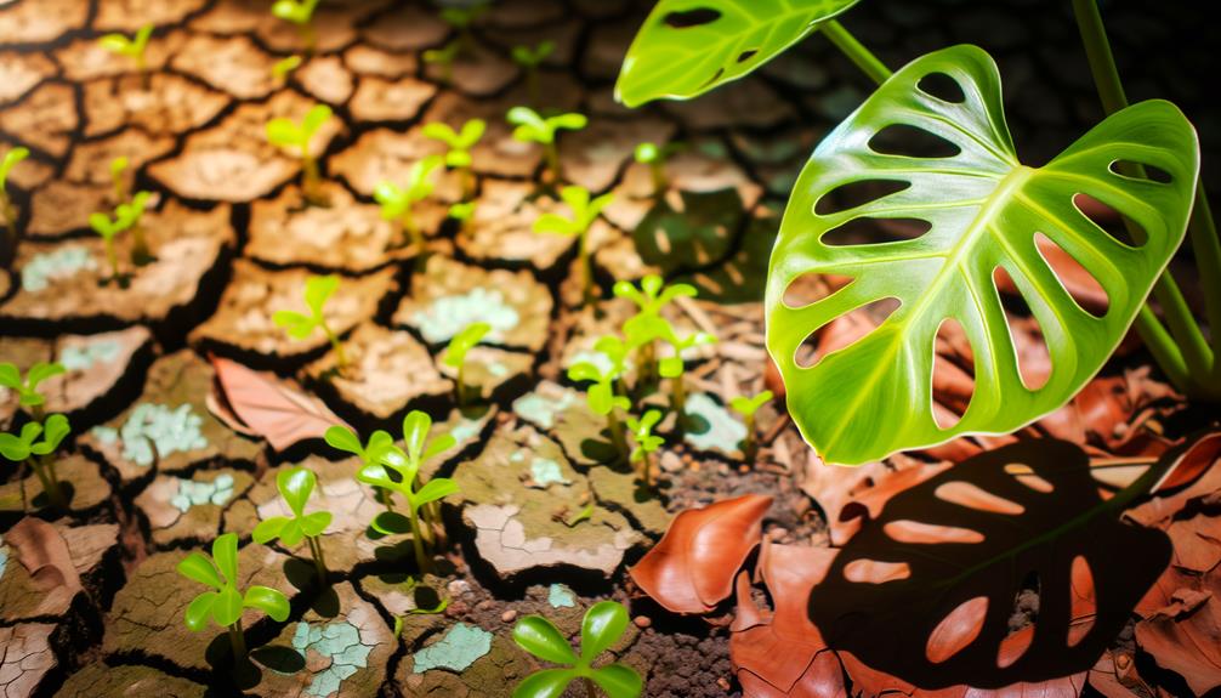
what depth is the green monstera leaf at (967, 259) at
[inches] 20.3 inches
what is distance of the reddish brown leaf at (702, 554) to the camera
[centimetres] 59.3 centimetres
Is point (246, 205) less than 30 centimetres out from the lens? no
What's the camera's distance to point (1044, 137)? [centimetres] 86.4 centimetres
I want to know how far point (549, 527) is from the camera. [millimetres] 615 millimetres
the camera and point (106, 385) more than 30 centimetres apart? yes
